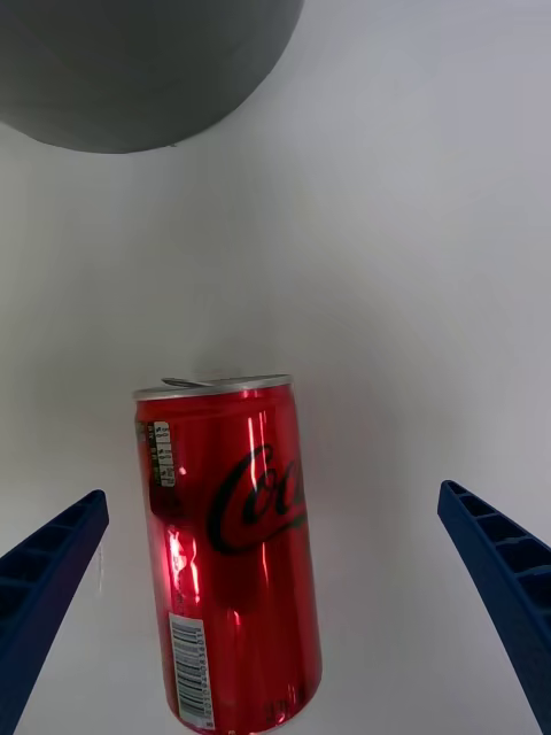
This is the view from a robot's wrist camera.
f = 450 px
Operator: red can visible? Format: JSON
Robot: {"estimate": true}
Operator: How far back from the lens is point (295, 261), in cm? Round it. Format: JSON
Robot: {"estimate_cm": 18}
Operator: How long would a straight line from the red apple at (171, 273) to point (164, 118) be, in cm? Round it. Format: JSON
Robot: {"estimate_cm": null}
